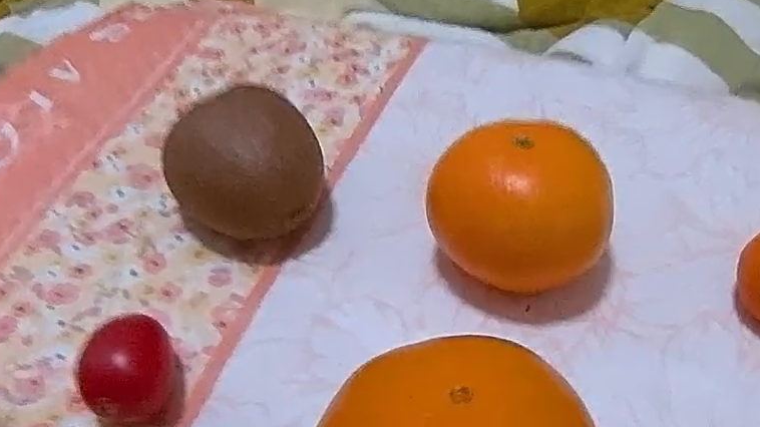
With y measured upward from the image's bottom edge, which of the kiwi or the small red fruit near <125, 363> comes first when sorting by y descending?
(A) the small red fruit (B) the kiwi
B

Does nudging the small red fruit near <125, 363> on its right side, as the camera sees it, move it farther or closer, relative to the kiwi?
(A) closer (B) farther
B

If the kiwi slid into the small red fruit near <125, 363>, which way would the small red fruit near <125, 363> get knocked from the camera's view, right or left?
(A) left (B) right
A

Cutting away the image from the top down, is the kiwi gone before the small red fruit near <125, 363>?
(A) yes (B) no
A

